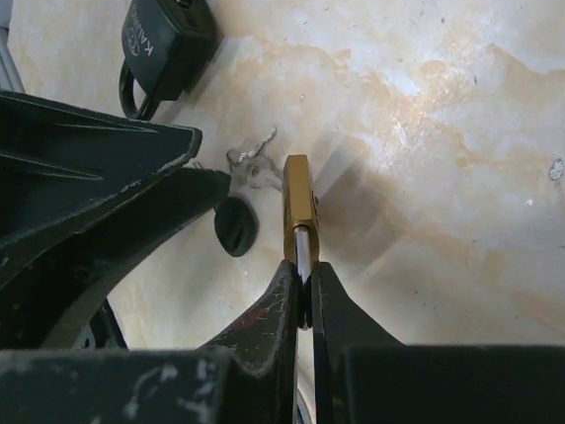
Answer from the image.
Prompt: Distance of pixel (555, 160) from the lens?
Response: Roughly 112 millimetres.

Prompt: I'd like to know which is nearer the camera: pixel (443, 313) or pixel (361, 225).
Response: Pixel (443, 313).

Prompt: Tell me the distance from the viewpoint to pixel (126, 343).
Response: Roughly 330 millimetres.

